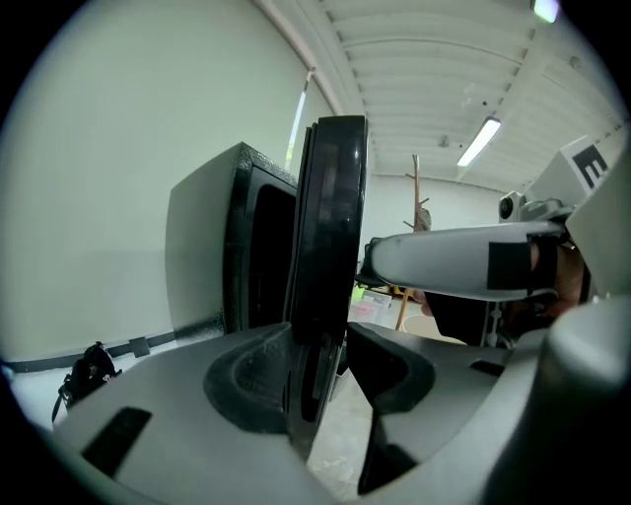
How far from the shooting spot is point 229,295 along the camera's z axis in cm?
14.2

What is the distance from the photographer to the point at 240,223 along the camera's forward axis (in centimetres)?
14.5

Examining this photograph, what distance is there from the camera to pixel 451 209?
8.618ft

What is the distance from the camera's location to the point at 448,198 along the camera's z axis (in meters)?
2.646

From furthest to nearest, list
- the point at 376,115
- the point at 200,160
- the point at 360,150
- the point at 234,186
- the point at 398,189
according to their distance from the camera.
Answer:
1. the point at 398,189
2. the point at 376,115
3. the point at 200,160
4. the point at 234,186
5. the point at 360,150

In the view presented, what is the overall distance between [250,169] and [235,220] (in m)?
0.061

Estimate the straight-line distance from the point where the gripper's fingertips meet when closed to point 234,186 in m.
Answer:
0.150

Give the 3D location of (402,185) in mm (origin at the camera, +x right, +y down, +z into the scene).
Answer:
(2015, -1507, 3057)

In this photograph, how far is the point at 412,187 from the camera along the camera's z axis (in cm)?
296.6

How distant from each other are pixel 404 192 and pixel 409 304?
8.008ft

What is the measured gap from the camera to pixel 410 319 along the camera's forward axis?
3.320 feet

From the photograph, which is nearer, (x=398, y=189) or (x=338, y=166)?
(x=338, y=166)

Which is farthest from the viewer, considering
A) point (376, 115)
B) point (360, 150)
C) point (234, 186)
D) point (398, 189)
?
point (398, 189)

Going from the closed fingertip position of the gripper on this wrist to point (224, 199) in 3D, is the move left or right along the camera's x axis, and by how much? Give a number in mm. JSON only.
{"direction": "left", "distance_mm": 105}

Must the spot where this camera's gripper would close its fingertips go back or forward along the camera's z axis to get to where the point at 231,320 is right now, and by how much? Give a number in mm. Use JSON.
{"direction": "forward", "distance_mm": 34}

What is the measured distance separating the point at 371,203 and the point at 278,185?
11.658 ft

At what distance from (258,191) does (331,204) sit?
0.108 meters

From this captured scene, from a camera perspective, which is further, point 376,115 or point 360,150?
point 376,115

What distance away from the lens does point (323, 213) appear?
9.8 centimetres

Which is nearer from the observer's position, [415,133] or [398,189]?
[415,133]

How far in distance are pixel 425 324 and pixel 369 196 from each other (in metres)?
2.801

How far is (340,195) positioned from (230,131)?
84.7 cm

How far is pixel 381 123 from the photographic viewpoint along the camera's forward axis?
72.46 inches

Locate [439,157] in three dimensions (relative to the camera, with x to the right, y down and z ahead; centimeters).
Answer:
(243.9, -185.2, 217.8)

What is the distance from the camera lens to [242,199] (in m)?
0.143

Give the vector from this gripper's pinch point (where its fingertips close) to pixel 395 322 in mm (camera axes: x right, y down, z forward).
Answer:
(1066, 931, 1663)

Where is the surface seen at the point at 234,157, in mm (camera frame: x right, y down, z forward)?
(-88, -99, 131)
